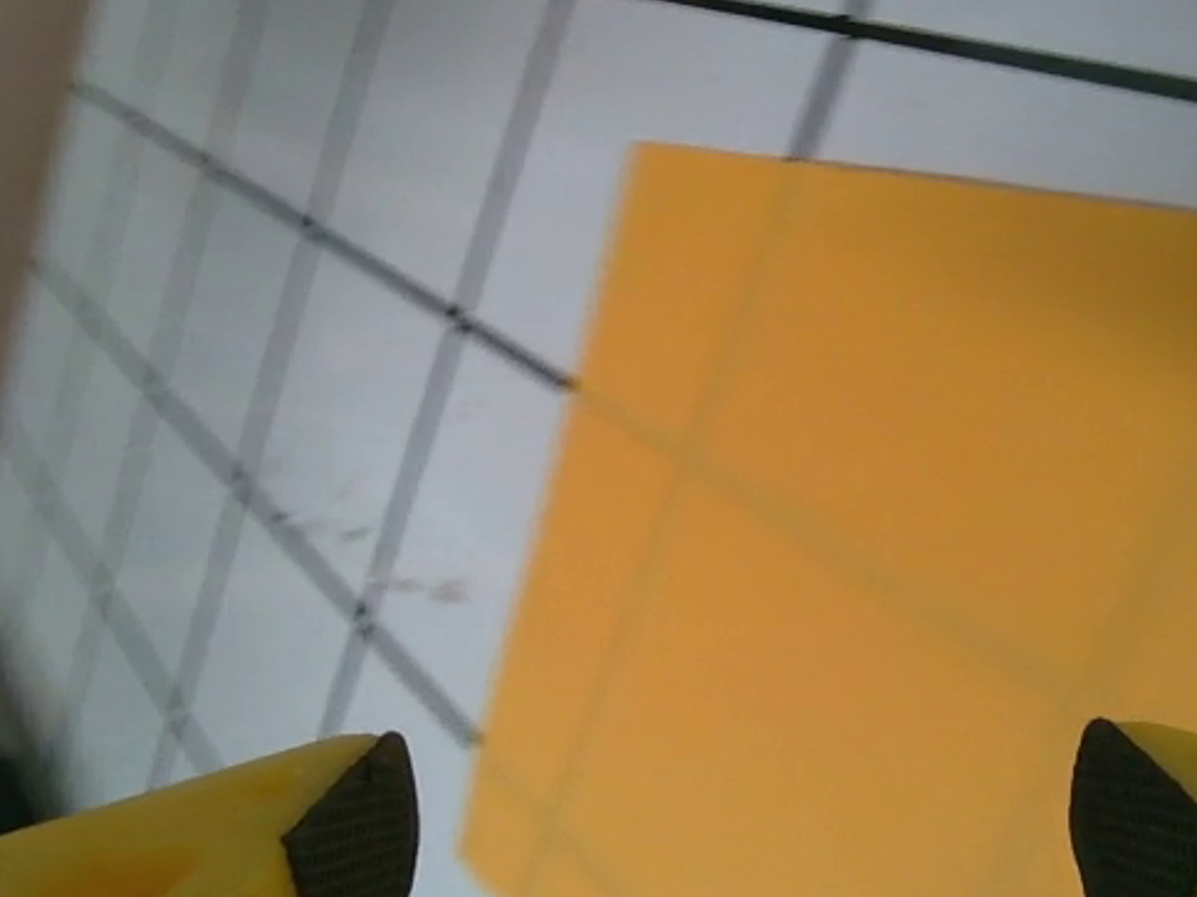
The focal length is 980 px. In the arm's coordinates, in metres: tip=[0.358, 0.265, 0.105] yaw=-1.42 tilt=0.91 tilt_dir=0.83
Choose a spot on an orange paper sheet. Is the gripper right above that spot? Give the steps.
Orange paper sheet: at (945, 470)
Going straight down, the gripper lands at: (1085, 703)
Offset right in the picture ≈ -0.022 m
Offset up in the picture ≈ 0.042 m
Picture right, in the arm's axes = (cos(yaw), sin(yaw)) = (cos(-1.42), sin(-1.42)) = (0.150, -0.989)
Picture up, in the arm's axes = (-sin(yaw), cos(yaw)) = (0.989, 0.150)
Move = offset right * picture right + offset up * picture up = -0.022 * (0.150, -0.989) + 0.042 * (0.989, 0.150) = (0.038, 0.028) m
New position = tip + move = (0.358, 0.265) + (0.038, 0.028) = (0.396, 0.293) m
Distance to move = sqrt(0.038^2 + 0.028^2) = 0.047 m
Lined up (within 0.02 m)? 0.047 >= 0.02, so no
